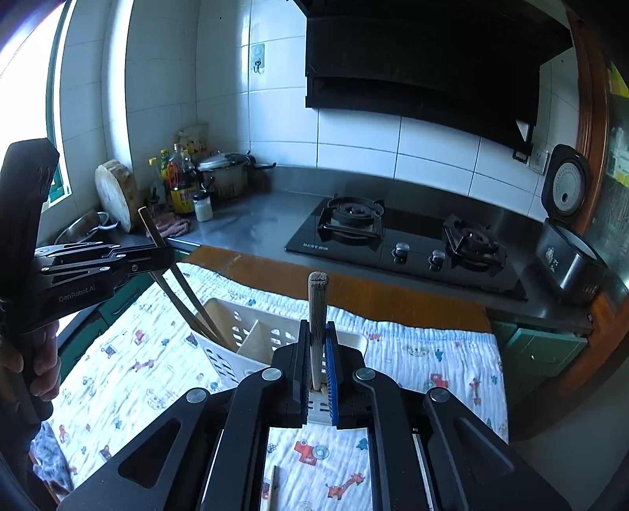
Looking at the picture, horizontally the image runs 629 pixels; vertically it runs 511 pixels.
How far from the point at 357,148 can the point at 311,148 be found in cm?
19.7

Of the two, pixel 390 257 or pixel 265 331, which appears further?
pixel 390 257

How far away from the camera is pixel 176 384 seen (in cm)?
31.3

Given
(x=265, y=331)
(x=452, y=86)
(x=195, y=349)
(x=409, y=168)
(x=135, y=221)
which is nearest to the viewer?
(x=265, y=331)

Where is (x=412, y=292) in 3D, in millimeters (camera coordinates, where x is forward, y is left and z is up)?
(521, -225, -57)

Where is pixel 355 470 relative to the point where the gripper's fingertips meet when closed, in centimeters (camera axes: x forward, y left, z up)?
(9.5, -5.3, -22.1)

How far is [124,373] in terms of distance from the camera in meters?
0.305

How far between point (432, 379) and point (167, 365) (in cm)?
44.9

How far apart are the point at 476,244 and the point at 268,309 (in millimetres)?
649

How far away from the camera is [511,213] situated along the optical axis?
29.72 inches

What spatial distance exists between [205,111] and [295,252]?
0.937 metres

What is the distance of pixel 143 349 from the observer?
1.168ft

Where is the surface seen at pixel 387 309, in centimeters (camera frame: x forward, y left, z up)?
(47.3, -14.9, -8.6)

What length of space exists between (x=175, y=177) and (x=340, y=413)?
38.31 inches

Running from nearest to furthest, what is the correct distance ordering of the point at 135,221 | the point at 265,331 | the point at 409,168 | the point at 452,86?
1. the point at 265,331
2. the point at 452,86
3. the point at 135,221
4. the point at 409,168

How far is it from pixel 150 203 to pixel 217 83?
0.664m

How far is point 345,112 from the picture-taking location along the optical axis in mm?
802

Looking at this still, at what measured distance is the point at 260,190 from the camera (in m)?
1.078

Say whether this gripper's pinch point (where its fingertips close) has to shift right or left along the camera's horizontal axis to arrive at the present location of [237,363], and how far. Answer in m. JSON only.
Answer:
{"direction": "left", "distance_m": 0.081}

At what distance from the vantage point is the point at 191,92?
33.69 inches

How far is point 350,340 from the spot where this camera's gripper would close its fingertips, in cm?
12.8

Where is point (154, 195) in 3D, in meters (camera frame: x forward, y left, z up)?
(0.754, 0.612, 0.278)

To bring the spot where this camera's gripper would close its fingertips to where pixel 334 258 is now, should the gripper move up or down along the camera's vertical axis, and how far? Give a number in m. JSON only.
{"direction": "up", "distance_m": 0.061}

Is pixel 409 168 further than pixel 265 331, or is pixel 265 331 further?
pixel 409 168

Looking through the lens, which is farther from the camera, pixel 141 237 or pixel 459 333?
pixel 141 237

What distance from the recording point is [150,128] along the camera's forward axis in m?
0.732

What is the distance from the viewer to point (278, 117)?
88.6 cm
